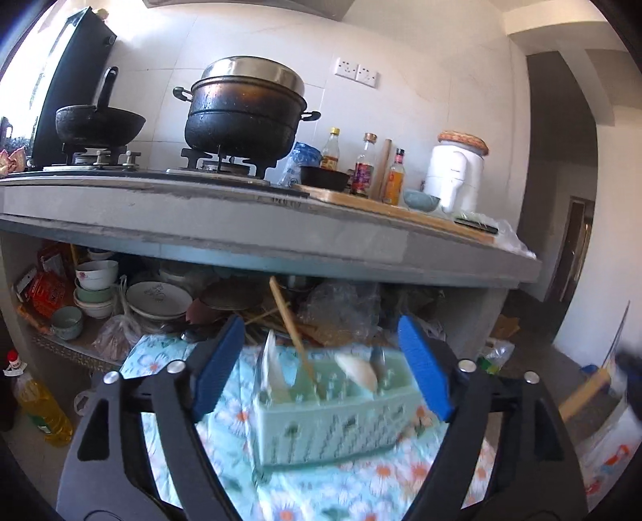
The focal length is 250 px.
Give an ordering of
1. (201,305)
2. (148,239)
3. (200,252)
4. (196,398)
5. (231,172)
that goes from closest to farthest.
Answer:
(196,398) < (148,239) < (200,252) < (231,172) < (201,305)

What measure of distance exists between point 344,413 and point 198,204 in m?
0.289

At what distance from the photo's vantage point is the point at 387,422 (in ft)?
0.740

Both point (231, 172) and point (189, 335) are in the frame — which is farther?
point (231, 172)

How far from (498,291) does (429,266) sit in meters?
0.385

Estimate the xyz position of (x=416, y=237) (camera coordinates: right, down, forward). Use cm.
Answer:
(15.2, -2.9, 38.0)

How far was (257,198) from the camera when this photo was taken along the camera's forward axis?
0.977 ft

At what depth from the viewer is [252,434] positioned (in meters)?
0.252

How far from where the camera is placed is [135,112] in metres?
0.609

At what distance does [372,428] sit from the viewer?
222 millimetres

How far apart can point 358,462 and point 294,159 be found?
82.5 centimetres

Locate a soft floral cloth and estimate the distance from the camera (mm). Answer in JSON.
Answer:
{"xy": [225, 405], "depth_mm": 285}

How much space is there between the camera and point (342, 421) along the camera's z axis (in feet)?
0.656

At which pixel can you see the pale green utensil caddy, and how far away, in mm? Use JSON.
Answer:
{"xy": [333, 409], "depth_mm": 189}

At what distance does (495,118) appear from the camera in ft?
3.346

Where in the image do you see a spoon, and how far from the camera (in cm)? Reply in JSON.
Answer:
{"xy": [358, 373], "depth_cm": 21.2}

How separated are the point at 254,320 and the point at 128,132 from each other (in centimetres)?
61.0

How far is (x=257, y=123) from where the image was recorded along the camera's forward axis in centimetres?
42.7

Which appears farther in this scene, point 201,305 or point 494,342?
point 494,342

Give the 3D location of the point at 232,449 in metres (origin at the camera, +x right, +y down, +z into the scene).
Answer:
(-0.113, 0.241, 0.219)
